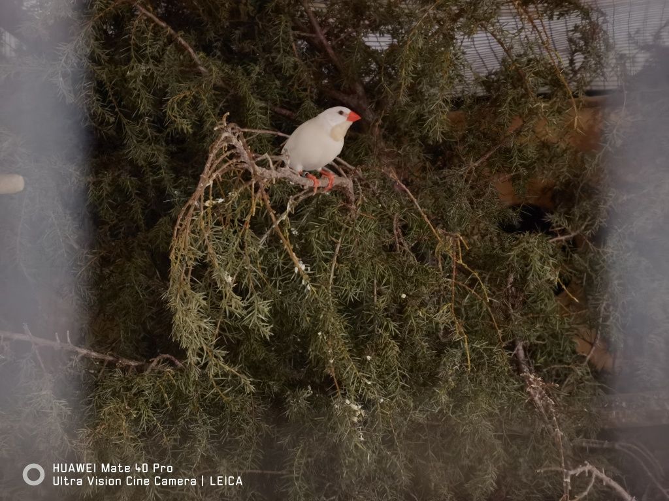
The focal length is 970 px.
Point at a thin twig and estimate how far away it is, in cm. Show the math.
Location: (176, 38)
Edge pixels: (136, 3), (210, 74)
Apparent size = sqrt((210 - 136)**2 + (74 - 3)**2) = 103 px
Real size ~ 9.5 cm
Depth = focal length * real size / apparent size = 970 * 9.5 / 103 = 89.5 cm
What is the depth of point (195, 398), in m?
0.885
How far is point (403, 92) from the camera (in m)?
0.940
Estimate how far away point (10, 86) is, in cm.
83.4
